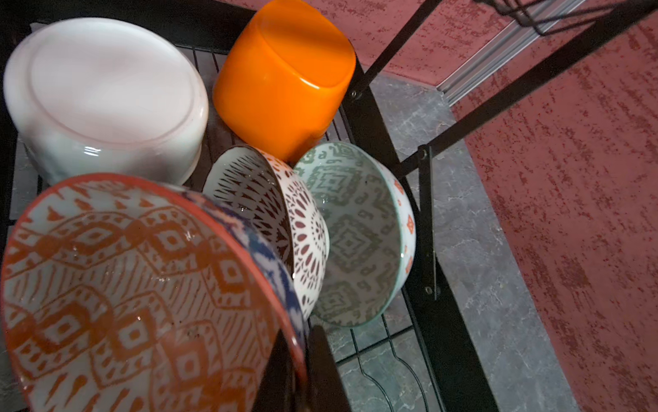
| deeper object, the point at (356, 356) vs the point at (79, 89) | the point at (356, 356) |
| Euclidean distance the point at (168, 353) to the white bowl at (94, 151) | 10cm |
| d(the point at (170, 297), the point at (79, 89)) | 11cm |
